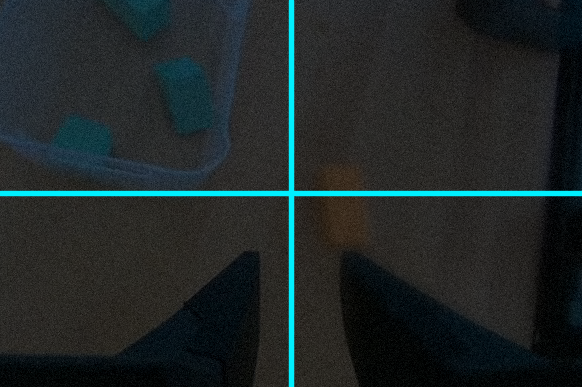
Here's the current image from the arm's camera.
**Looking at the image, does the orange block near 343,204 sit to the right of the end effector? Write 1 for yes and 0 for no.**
1

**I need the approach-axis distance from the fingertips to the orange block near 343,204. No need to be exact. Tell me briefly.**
0.21 meters or so.

